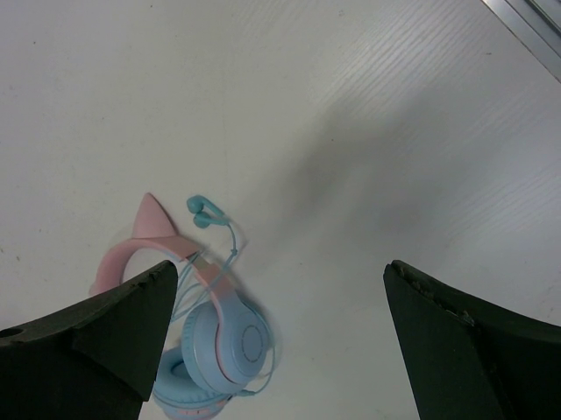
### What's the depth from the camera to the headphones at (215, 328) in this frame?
That's 11.9 inches.

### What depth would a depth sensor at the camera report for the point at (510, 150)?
9.4 inches, roughly.

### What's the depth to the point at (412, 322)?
That's 4.6 inches.

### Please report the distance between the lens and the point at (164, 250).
Approximately 12.9 inches.

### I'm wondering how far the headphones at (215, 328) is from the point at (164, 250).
Looks like 3.5 inches.

